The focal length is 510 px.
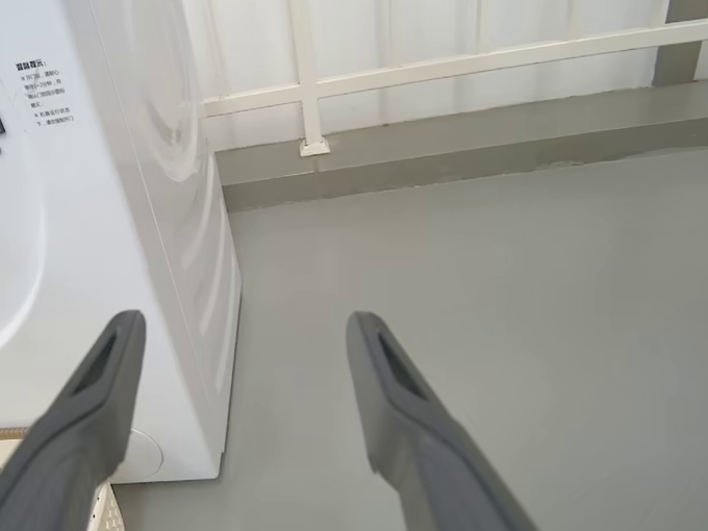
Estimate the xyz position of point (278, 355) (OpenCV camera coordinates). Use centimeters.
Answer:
(-11.6, 13.8, 78.5)

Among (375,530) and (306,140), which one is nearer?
(375,530)

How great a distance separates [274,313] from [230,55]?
63.8 centimetres

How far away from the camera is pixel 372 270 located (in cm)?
95.0

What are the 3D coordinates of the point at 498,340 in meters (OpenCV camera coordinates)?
(0.192, 0.104, 0.783)

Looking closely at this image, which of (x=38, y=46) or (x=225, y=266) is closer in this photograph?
(x=38, y=46)

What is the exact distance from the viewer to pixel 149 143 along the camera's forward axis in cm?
44.9

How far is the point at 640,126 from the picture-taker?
1.185 m

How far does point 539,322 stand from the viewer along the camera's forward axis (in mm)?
812

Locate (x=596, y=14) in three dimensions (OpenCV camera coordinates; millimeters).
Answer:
(522, -555, 1243)

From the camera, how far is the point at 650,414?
67.0 cm

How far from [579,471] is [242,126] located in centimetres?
98.5

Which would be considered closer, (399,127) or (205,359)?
(205,359)

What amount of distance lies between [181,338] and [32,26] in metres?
0.311

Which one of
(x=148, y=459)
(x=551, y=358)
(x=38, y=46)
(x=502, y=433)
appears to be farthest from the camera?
(x=551, y=358)

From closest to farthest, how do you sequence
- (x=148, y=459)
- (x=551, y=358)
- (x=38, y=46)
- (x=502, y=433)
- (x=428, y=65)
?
(x=38, y=46) → (x=148, y=459) → (x=502, y=433) → (x=551, y=358) → (x=428, y=65)

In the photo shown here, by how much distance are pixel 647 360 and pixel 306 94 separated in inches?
31.80

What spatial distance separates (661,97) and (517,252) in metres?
0.633

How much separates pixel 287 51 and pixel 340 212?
0.391 metres

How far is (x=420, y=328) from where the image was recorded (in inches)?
32.09

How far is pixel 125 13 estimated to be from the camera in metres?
0.414

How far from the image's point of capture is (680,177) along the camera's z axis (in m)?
1.121

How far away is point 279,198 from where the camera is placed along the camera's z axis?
1.186 meters
